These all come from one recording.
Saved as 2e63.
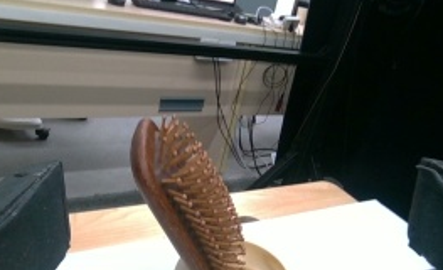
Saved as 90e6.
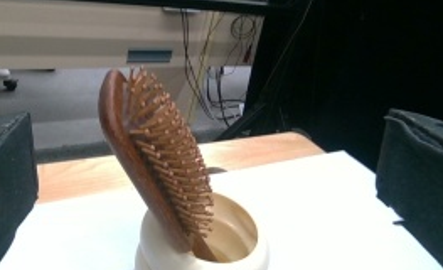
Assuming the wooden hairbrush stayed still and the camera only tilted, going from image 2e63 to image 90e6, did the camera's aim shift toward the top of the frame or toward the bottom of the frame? toward the bottom of the frame
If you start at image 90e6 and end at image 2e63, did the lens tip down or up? up
